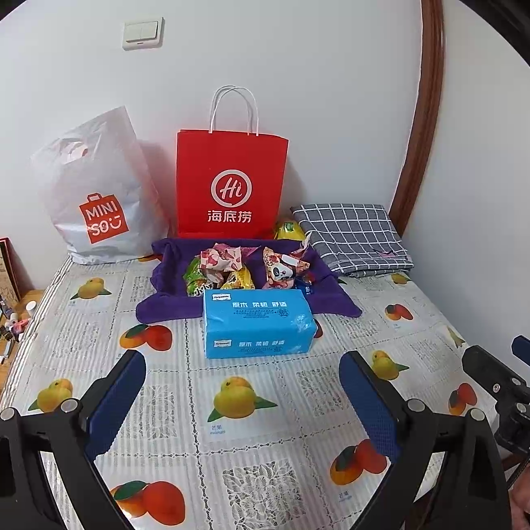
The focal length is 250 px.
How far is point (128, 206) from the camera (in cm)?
43.9
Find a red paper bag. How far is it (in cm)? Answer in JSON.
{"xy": [229, 175], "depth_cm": 47.7}
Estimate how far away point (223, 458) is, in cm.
22.5
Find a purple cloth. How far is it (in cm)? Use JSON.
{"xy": [170, 302], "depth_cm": 38.0}
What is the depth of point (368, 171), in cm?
63.0
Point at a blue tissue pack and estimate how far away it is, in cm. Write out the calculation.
Position in the image: (245, 323)
Endpoints: (204, 324), (314, 320)
Apparent span = √((314 - 204)² + (324 - 320)²) = 110 px
True span ≈ 15.1 cm
Depth = focal length · true span / apparent span = 250 · 15.1 / 110 = 34.3 cm
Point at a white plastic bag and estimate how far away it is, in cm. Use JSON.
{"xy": [100, 197], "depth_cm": 40.8}
